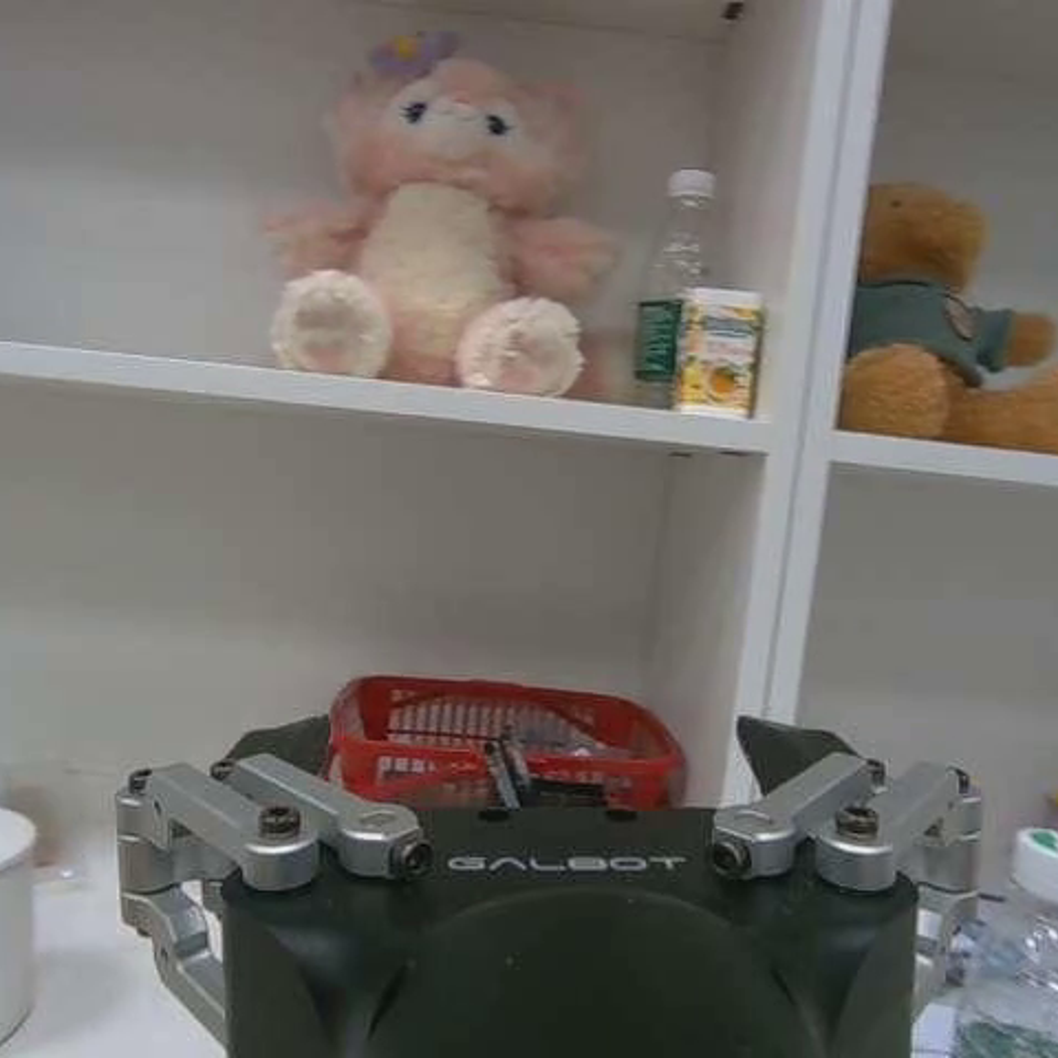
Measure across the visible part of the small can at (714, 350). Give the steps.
Real size ≈ 4.8 cm
Edge pixels: (680, 347), (759, 354)
Size in pixels = √((759 - 680)² + (354 - 347)²) = 79 px
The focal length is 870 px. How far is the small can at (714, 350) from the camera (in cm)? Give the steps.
Distance from the camera = focal length × real size / size in pixels = 870 × 4.8 / 79 = 52.9 cm
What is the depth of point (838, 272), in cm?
49.5
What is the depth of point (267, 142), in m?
0.703
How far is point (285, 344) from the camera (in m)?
0.508
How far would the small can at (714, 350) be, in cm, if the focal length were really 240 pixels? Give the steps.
Distance from the camera = focal length × real size / size in pixels = 240 × 4.8 / 79 = 14.6 cm
